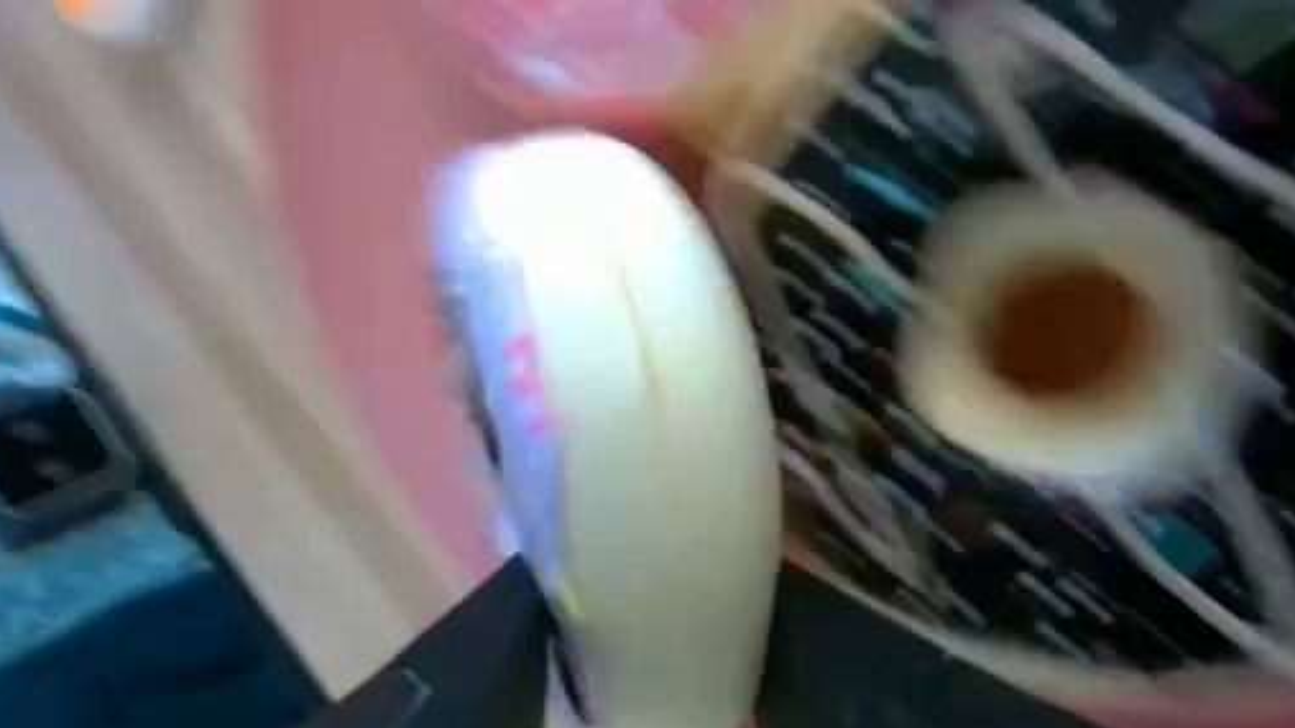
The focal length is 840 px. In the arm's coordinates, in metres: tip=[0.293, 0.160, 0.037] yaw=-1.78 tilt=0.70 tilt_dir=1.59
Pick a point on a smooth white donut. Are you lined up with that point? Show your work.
Smooth white donut: pixel (624, 550)
Going straight down, the gripper lands at: (656, 596)
Error right in the picture ~ 0.007 m (measured parallel to the ground, though from here the point appears left of the landing spot)
Error up in the picture ~ 0.020 m
Picture right, in the arm's axes = (cos(yaw), sin(yaw)) = (cos(-1.78), sin(-1.78)) = (-0.208, -0.978)
Picture up, in the arm's axes = (-sin(yaw), cos(yaw)) = (0.978, -0.208)
Move = error right * picture right + error up * picture up = 0.007 * (-0.208, -0.978) + 0.020 * (0.978, -0.208) = (0.018, -0.011) m
Goal = tip + move = (0.293, 0.160) + (0.018, -0.011) = (0.311, 0.149) m
Distance to move = sqrt(0.018**2 + (-0.011)**2) = 0.021 m
Lined up (within 0.02 m)? 0.021 >= 0.02, so no
